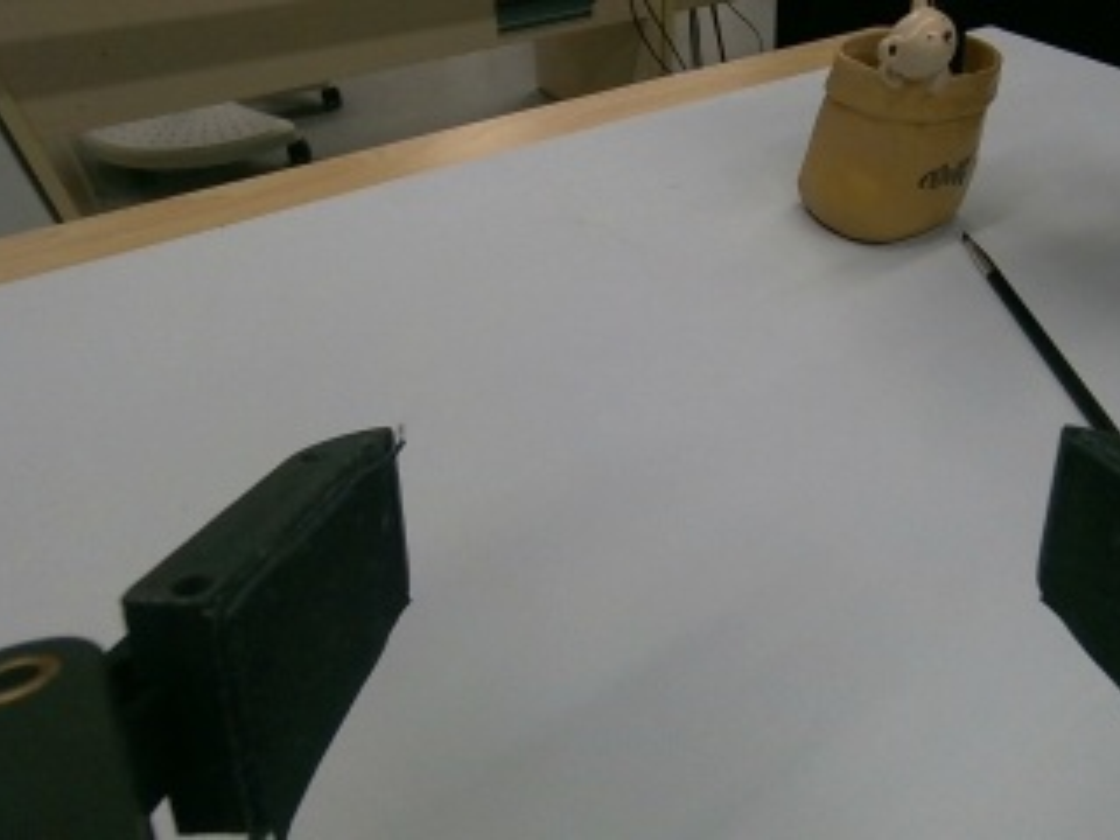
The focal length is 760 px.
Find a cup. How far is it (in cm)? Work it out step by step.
Pixel: (897, 159)
Edges: (821, 111), (975, 155)
Apparent size = √((975 − 821)² + (155 − 111)²) = 160 px
True size ≈ 7.5 cm
Distance from the camera = focal length × true size ÷ apparent size = 760 × 7.5 ÷ 160 = 35.6 cm
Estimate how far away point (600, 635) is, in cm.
21.5
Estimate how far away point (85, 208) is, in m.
1.338
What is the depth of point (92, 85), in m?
1.171
